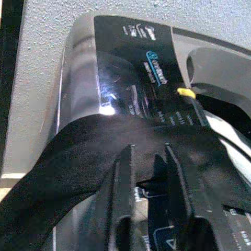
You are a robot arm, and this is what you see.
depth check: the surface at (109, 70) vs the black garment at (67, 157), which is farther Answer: the surface at (109, 70)
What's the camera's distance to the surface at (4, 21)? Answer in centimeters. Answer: 37.1 cm
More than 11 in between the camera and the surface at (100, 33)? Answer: no
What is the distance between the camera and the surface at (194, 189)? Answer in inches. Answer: 3.0 in
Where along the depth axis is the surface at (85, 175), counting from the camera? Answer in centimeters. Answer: 11.2 cm
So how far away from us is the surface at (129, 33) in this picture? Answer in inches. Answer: 8.9 in
